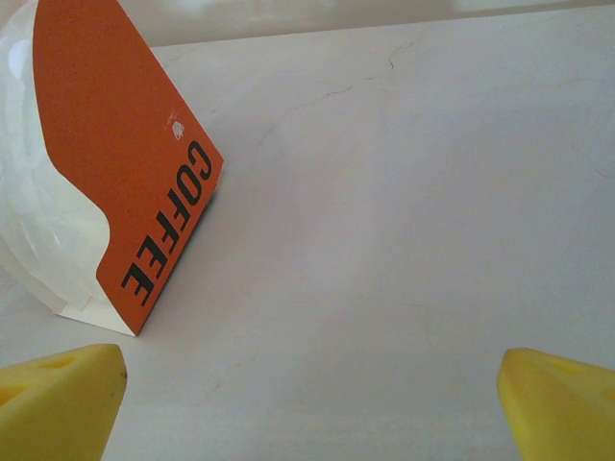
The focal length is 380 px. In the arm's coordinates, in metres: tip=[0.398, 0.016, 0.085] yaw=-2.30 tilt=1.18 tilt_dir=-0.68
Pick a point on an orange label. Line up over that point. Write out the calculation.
Orange label: pixel (125, 138)
Where the gripper would land: (330, 434)
Error right in the image: about -0.087 m
Error up in the image: about 0.108 m
Image right, in the arm's axes = (cos(yaw), sin(yaw)) = (cos(-2.30), sin(-2.30)) = (-0.666, -0.746)
Image up, in the arm's axes = (-sin(yaw), cos(yaw)) = (0.746, -0.666)
Move = error right * image right + error up * image up = -0.087 * (-0.666, -0.746) + 0.108 * (0.746, -0.666) = (0.139, -0.007) m
Target = tip + move = (0.398, 0.016) + (0.139, -0.007) = (0.537, 0.009) m
Length of the move = sqrt(0.139^2 + (-0.007)^2) = 0.139 m
Lined up to begin with (within 0.02 m)? 0.139 >= 0.02, so no
